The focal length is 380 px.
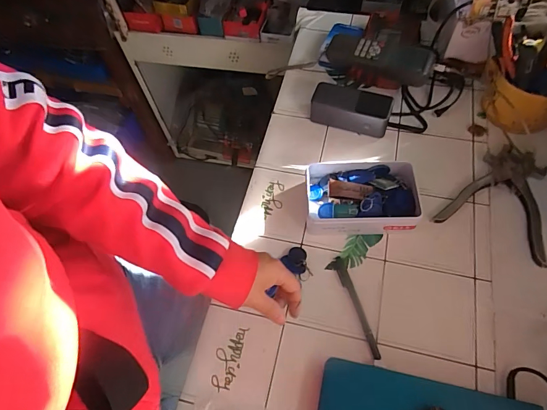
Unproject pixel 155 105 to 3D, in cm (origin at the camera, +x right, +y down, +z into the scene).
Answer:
(-40.6, -34.1, 129.6)

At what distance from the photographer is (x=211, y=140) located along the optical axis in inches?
55.13

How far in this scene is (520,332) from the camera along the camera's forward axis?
46.2cm

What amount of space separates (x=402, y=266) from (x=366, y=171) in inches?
5.73

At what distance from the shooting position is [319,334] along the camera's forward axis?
47.7cm

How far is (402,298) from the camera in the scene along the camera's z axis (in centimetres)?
50.0

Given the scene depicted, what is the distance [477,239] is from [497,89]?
234 millimetres

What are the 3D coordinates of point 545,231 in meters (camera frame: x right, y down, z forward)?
(0.372, 0.036, 0.515)

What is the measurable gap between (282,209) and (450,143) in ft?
0.97

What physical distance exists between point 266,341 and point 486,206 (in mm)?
366

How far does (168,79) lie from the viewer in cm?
125.4

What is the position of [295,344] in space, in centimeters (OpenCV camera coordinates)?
(2.7, 17.5, 47.0)

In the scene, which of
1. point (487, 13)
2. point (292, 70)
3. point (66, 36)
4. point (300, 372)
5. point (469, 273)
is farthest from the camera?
point (66, 36)

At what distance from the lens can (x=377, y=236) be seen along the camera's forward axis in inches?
21.28

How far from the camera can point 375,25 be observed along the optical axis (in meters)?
0.71

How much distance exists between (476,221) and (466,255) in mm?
56

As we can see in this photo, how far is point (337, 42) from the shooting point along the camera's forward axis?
0.67m

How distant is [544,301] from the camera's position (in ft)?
1.55

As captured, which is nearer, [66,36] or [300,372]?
[300,372]

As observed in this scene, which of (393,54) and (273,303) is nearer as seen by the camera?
(273,303)

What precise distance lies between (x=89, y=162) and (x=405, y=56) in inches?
20.39

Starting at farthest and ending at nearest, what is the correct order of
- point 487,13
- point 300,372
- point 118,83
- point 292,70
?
point 118,83 > point 292,70 > point 487,13 > point 300,372

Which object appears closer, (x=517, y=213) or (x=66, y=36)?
(x=517, y=213)
